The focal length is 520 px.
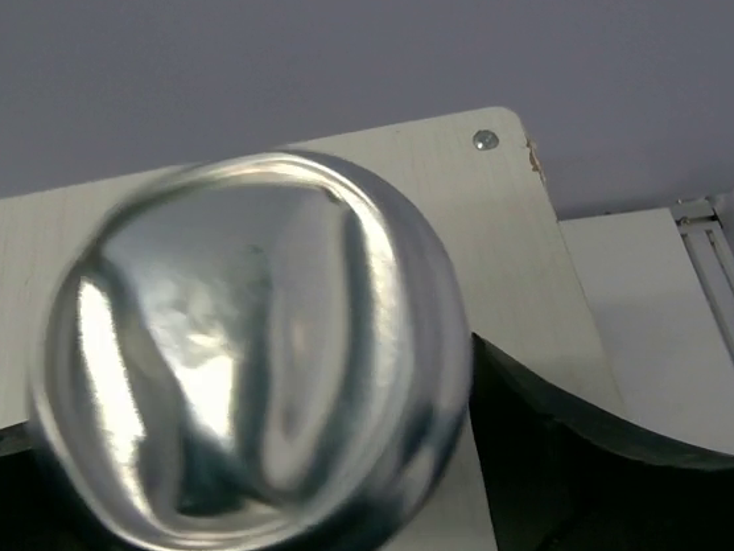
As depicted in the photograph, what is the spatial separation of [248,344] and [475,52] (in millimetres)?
374

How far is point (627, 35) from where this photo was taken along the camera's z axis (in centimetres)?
39.5

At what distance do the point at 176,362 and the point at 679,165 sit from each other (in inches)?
24.28

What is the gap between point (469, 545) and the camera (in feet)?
0.578

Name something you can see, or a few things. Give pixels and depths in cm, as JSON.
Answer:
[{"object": "corner screw", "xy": [485, 139], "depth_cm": 24.9}]

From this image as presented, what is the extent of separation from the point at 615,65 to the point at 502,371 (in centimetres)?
40.3

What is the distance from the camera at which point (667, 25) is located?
39.2 centimetres

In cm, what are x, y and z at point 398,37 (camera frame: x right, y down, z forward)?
(2.2, -17.1, 37.5)

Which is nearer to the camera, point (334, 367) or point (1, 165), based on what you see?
point (334, 367)

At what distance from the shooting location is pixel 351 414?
0.272 feet

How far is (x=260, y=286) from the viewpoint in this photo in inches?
3.48

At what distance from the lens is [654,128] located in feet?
1.636

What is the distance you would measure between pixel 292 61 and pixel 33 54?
178 mm

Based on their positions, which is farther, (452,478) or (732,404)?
(732,404)

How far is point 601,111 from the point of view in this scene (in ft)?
1.542

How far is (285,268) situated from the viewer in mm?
90

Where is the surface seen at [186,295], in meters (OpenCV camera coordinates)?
(-0.030, 0.003, 0.087)

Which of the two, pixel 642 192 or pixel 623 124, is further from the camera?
pixel 642 192
